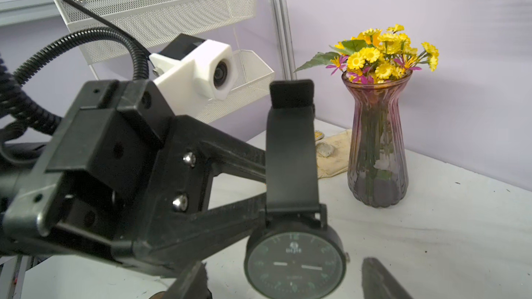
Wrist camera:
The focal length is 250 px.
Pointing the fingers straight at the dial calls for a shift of 0.4 centimetres to the right and 0.6 centimetres up.
